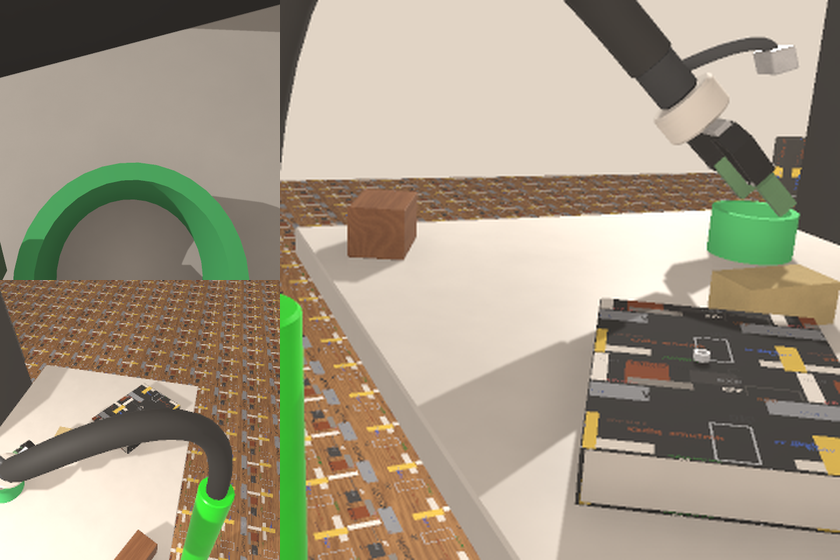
> Give me the depth of the spot at x=132, y=110. Measure in inches. Format: JSON
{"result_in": 8.2}
> Is the spot at x=75, y=168 at less than 20 in from the camera? Format: JSON
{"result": true}
> Which is nearer to the camera, would you say: the spot at x=130, y=246 or the spot at x=60, y=197? Format: JSON
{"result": "spot at x=60, y=197"}
